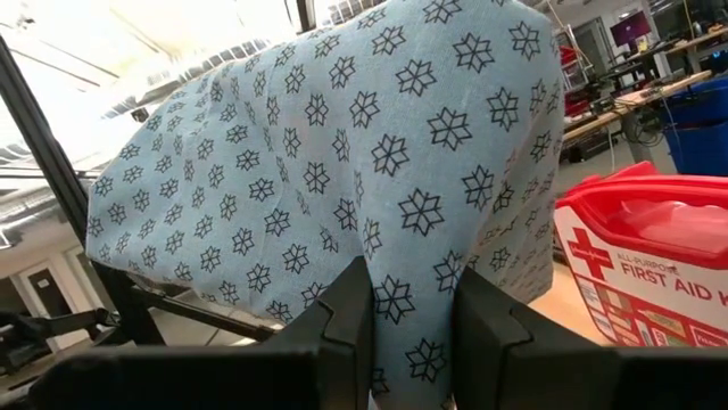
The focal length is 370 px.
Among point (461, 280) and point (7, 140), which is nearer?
point (461, 280)

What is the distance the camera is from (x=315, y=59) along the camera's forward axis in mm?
100

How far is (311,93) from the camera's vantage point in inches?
3.97

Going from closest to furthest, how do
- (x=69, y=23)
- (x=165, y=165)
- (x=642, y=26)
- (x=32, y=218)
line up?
(x=165, y=165) < (x=69, y=23) < (x=32, y=218) < (x=642, y=26)

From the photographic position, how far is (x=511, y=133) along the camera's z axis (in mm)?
84

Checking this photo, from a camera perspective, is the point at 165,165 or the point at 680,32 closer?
the point at 165,165

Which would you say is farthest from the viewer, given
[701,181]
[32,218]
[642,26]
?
[642,26]

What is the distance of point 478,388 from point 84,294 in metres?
5.54

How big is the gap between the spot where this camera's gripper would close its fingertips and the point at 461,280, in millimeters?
27

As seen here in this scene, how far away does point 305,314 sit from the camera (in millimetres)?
68

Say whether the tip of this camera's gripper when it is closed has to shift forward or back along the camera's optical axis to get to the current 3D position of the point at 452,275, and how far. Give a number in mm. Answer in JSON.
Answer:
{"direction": "back", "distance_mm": 26}

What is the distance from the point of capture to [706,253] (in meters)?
0.21

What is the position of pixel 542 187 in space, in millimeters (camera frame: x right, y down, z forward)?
(50, -6, 104)

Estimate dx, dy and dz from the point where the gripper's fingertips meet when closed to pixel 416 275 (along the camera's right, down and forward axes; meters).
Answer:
(0.001, -0.004, -0.028)

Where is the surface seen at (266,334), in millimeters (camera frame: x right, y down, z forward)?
(-195, 249, 719)

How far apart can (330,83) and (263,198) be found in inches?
1.74

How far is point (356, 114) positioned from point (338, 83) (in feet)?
0.04

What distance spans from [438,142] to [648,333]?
1.058ft

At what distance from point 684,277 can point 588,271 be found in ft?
0.35

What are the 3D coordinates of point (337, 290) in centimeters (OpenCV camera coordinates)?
(-0.6, 1.8, 7.9)

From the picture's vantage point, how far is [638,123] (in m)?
2.51

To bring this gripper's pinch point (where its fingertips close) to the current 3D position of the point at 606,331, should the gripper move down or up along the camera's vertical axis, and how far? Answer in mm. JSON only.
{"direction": "down", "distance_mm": 105}

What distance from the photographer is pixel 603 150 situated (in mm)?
4169

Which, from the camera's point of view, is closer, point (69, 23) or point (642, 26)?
point (69, 23)

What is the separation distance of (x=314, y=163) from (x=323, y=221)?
0.02 metres

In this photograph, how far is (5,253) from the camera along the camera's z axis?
13.384 ft

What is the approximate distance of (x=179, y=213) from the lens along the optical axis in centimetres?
13.7
